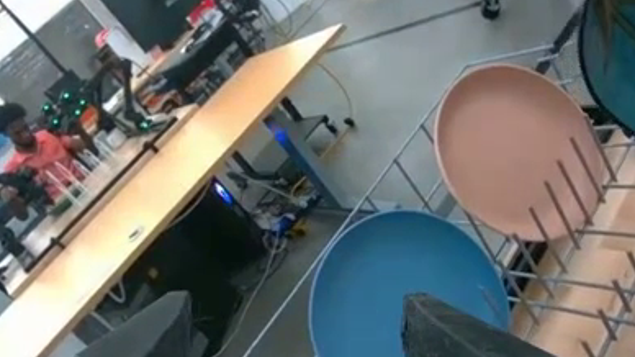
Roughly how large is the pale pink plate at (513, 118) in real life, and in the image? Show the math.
Physical size ≈ 19.4 cm
Edge pixels: (442, 101), (596, 204)
Size in the image = √((596 - 442)² + (204 - 101)²) = 185 px
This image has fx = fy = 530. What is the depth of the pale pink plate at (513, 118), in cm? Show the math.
Depth = focal length · physical size / size in the image = 530 · 19.4 / 185 = 55.6 cm
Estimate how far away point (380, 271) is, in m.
0.491
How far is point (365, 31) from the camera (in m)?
4.172
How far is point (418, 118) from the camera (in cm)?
275.9
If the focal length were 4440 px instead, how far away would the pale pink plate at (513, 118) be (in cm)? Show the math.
Depth = focal length · physical size / size in the image = 4440 · 19.4 / 185 = 465.6 cm
